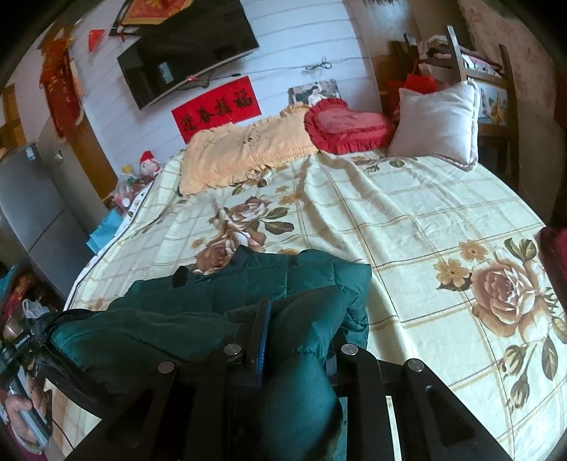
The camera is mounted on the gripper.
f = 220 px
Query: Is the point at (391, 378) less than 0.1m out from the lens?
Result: Yes.
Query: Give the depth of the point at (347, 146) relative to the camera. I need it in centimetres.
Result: Roughly 73.2cm.
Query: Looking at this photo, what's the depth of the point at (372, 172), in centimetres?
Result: Roughly 49.8cm.
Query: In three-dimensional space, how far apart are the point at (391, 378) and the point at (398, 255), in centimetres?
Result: Roughly 26.9cm.
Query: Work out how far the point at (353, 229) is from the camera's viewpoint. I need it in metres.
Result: Roughly 0.365m.
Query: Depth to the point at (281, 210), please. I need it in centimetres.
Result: Roughly 48.5cm.
